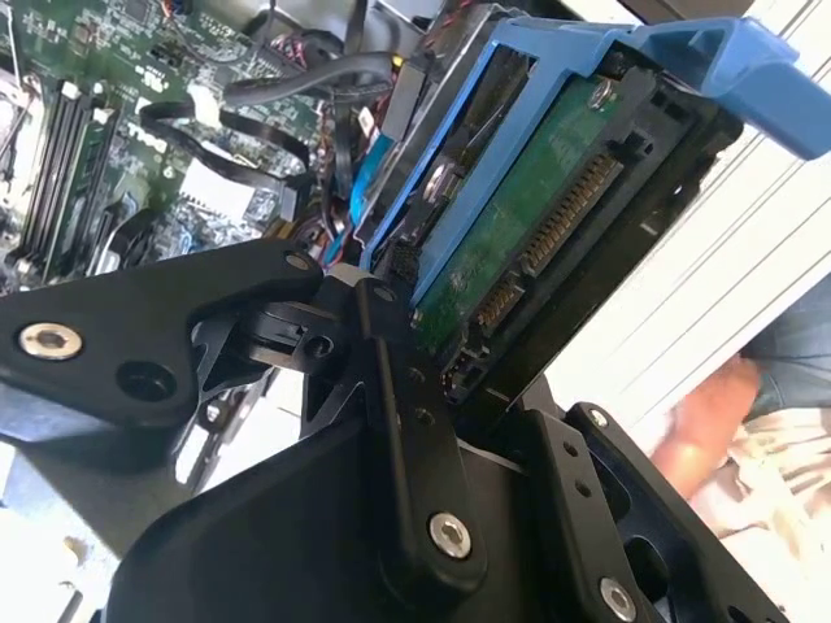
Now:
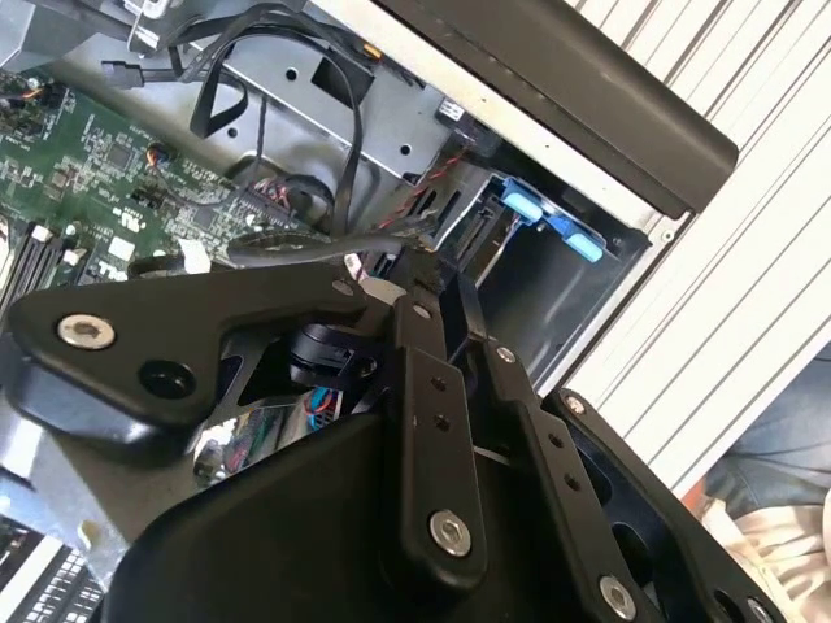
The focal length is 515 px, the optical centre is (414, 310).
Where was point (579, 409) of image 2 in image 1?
on the gripper
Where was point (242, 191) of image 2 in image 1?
[258, 48]
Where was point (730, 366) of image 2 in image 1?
[763, 254]
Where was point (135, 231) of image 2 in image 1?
[159, 91]
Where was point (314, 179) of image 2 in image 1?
[331, 35]
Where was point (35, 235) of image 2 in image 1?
[65, 92]
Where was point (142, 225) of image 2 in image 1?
[164, 85]
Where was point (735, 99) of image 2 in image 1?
out of view
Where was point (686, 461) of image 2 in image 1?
[705, 349]
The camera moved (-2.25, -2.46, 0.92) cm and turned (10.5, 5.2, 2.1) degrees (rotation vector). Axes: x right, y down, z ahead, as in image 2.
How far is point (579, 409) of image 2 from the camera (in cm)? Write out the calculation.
In image 1: it moves with the camera, so can't triangulate
Estimated depth ~ 11.8 cm
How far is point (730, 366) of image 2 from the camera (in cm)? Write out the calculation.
In image 1: (763, 254)
Lens distortion: small
Without the rotation = (763, 254) rotated by (-10.5, -5.2, -2.1) degrees = (697, 338)
Shift in x = 697 - 730 = -33 px
Pixels from centre = 697 - 414 = 283 px
Depth = (focal length * move right - pixels from centre * move ahead) / shift = (515 * (-2.25) - 283 * 0.92) / (-33) = (-1158.75 - 260.36) / (-33) = -1419.11 / (-33) = 43.0 cm
